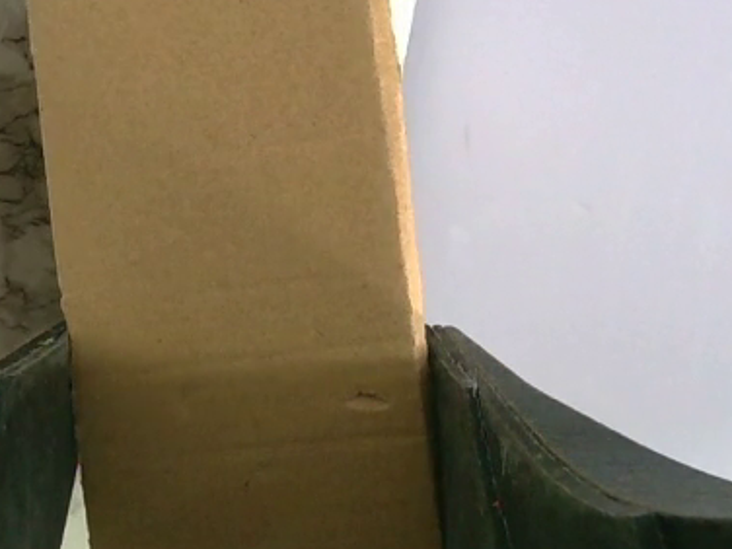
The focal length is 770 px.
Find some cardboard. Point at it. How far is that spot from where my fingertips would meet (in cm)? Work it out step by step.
Where the fingertips would meet: at (256, 340), depth ≈ 14.9 cm
Cardboard: at (215, 45), depth ≈ 12.7 cm
Ahead = object depth - fingertip depth = 12.7 - 14.9 = -2.2 cm
Right of the fingertips ≈ -0.6 cm
Down from the fingertips ≈ -5.2 cm
Total distance = sqrt(ahead^2 + right^2 + down^2) = sqrt((-2.2)^2 + (-0.6)^2 + (-5.2)^2) = 5.7 cm
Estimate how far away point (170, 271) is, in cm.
12.9
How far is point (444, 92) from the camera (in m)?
0.803
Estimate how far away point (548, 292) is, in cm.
75.1
